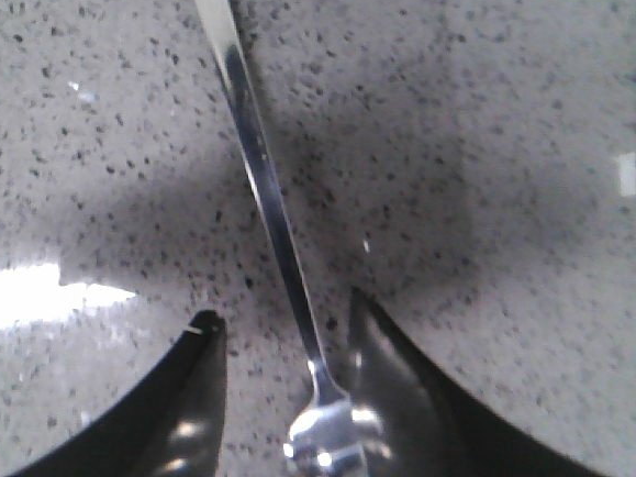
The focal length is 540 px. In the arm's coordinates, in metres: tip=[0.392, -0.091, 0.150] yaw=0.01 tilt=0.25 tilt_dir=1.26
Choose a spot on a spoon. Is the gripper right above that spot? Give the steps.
Spoon: at (322, 446)
Where the gripper would land: (282, 296)
Gap right in the image ~ 0.011 m
Gap up in the image ~ -0.047 m
Image right, in the arm's axes = (cos(yaw), sin(yaw)) = (cos(0.01), sin(0.01)) = (1.000, 0.010)
Image up, in the arm's axes = (-sin(yaw), cos(yaw)) = (-0.010, 1.000)
Move = gap right * image right + gap up * image up = 0.011 * (1.000, 0.010) + (-0.047) * (-0.010, 1.000) = (0.011, -0.047) m
New position = tip + move = (0.392, -0.091) + (0.011, -0.047) = (0.403, -0.138) m
Distance to move = sqrt(0.011**2 + (-0.047)**2) = 0.048 m
Lined up (within 0.02 m)? 0.048 >= 0.02, so no
